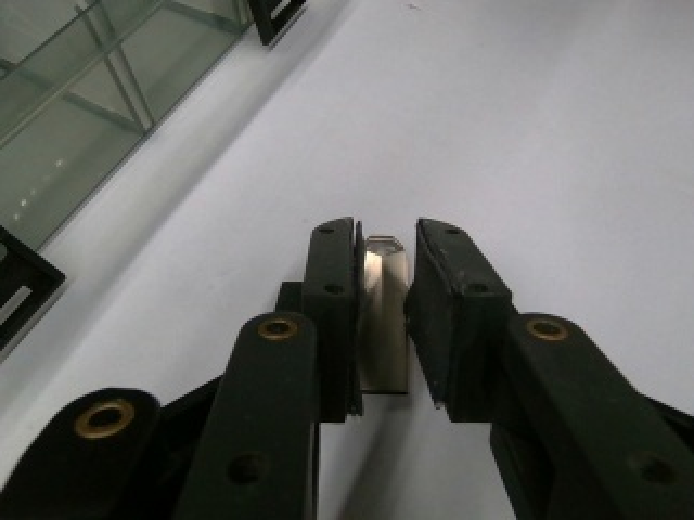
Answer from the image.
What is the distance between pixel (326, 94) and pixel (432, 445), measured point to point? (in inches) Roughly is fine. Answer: roughly 4 in
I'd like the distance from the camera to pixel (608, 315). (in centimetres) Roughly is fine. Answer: roughly 12 cm
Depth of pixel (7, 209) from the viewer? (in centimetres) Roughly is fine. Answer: roughly 10 cm
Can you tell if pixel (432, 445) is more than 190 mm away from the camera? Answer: no
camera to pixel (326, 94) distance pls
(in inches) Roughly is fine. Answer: roughly 6 in
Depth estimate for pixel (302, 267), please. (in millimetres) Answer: roughly 120 mm
